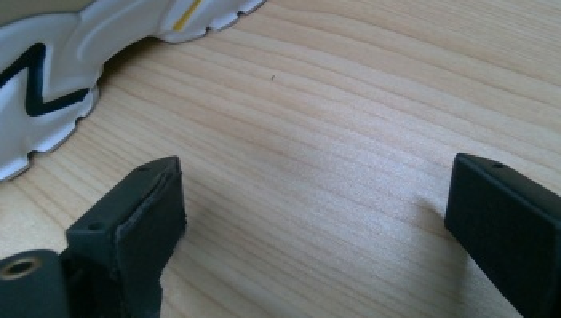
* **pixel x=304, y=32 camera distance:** 13.8cm
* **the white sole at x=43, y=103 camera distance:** 10.6cm
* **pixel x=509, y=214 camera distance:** 6.8cm
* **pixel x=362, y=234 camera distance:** 10.1cm
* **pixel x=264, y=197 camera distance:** 10.7cm
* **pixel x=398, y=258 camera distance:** 9.8cm
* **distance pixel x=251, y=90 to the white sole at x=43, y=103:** 6.5cm
